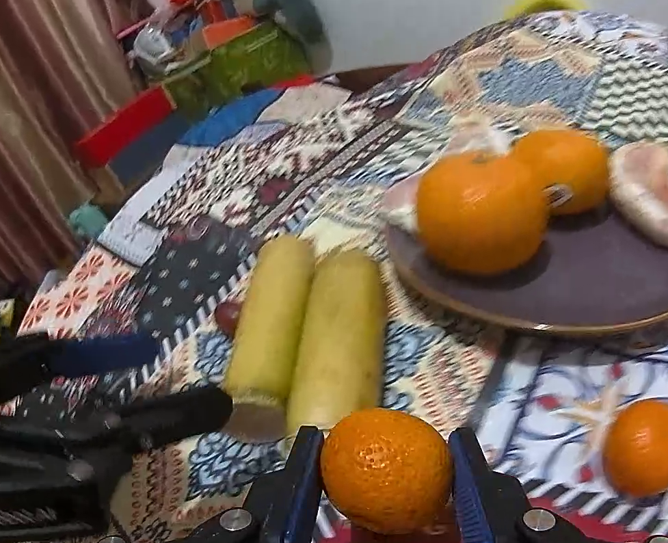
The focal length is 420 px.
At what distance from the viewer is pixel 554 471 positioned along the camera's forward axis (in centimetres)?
12.5

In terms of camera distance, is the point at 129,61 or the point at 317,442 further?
the point at 129,61

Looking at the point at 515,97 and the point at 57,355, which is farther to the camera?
the point at 515,97

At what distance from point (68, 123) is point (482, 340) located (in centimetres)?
193.4

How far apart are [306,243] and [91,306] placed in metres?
0.24

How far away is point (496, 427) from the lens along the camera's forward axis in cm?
14.8

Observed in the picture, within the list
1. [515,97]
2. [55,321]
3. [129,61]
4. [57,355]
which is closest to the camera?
[57,355]

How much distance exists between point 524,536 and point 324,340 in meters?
0.12

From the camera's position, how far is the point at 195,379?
0.720 feet

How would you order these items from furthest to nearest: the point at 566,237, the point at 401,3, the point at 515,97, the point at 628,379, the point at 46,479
the point at 401,3
the point at 515,97
the point at 566,237
the point at 628,379
the point at 46,479

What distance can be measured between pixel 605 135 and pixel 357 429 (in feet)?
1.15

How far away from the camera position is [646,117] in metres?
0.32

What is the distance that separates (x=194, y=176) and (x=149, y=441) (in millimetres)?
375

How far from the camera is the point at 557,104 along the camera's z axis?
35.1 cm

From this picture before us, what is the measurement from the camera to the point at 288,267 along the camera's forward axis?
22.2cm

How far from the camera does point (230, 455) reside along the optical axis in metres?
0.17

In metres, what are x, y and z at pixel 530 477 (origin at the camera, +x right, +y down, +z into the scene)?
(0.071, 0.073, 0.127)

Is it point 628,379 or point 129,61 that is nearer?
point 628,379

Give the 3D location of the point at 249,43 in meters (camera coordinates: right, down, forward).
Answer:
(-0.340, -0.879, 1.433)

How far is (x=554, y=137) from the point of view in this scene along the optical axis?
0.699 ft

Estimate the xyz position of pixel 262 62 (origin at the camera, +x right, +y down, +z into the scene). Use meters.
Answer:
(-0.293, -0.817, 1.492)

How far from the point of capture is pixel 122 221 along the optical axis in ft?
1.43

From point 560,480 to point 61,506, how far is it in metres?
0.16
